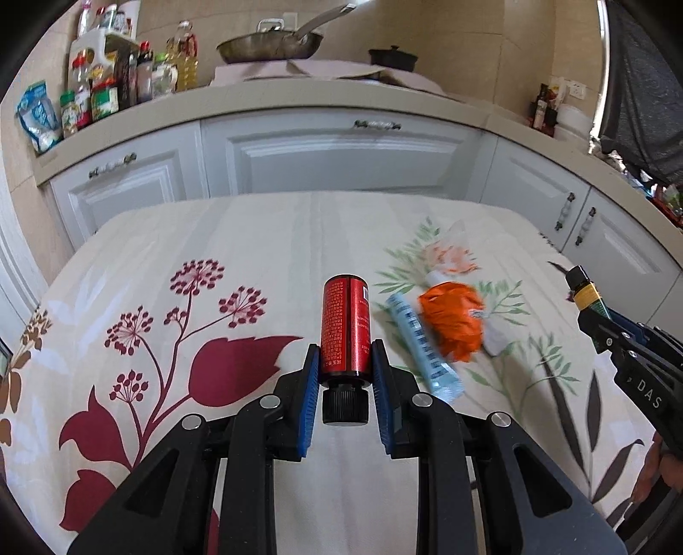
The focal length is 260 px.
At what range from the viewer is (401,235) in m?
0.30

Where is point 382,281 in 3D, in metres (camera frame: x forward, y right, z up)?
(0.233, 0.033, 0.005)

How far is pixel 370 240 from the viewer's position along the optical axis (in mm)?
281

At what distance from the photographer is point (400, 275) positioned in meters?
0.24

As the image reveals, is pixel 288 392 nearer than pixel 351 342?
Yes

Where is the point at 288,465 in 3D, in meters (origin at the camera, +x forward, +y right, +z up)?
(0.116, -0.031, -0.098)

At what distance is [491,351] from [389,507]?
5.36 inches

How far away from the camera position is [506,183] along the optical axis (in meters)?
0.66

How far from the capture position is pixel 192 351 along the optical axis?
163 mm

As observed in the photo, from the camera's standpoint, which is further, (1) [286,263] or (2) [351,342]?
(1) [286,263]

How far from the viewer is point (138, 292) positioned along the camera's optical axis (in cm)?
19.7

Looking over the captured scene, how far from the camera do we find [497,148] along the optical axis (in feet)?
2.11

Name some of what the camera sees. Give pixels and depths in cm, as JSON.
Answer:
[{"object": "floral tablecloth", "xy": [171, 265], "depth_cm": 23.0}, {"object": "red bottle", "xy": [345, 327], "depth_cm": 11.4}]

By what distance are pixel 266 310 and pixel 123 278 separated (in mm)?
182

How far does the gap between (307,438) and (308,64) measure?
71.7 cm

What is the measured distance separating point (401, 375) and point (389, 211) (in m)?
0.28

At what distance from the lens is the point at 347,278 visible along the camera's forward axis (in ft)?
0.42

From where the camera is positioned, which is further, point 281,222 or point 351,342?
point 281,222
